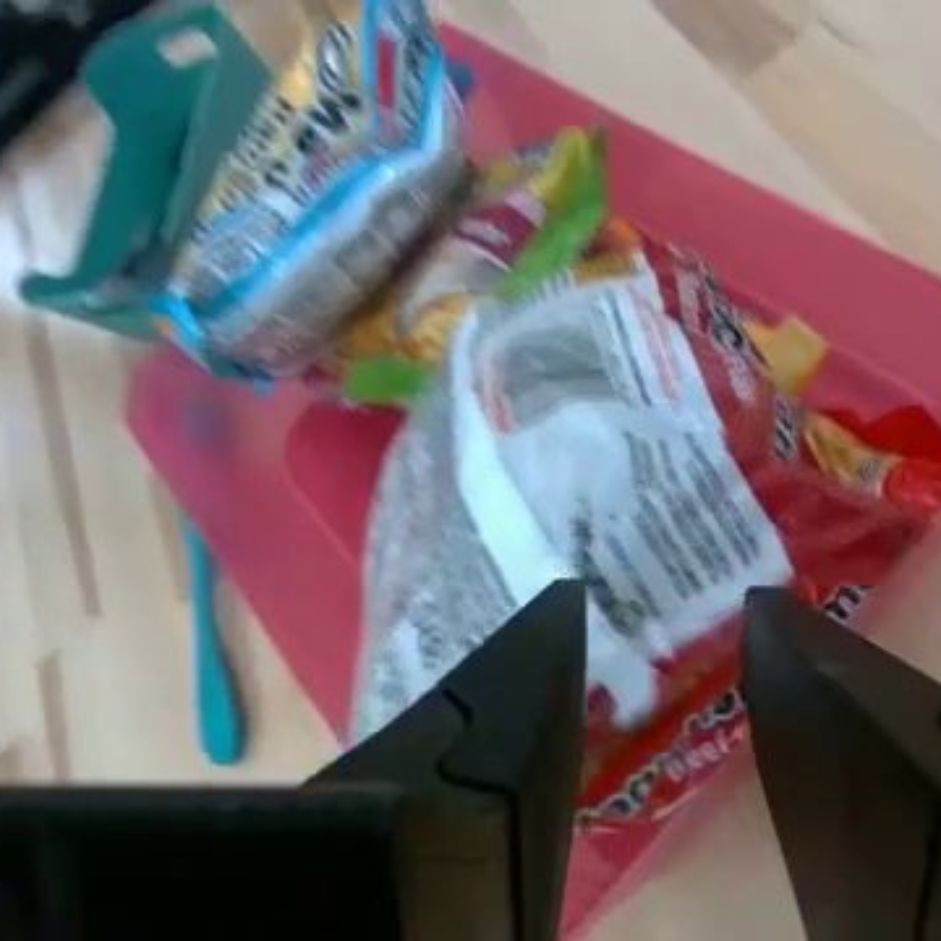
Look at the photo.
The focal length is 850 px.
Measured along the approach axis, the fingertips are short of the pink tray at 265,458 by 0.24 m.
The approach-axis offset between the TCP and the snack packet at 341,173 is 0.15 m.
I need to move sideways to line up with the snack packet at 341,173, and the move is 0.08 m left.
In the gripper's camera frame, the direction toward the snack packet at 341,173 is up.
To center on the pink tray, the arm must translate left.
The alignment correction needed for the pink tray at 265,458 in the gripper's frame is 0.15 m left and 0.06 m down.
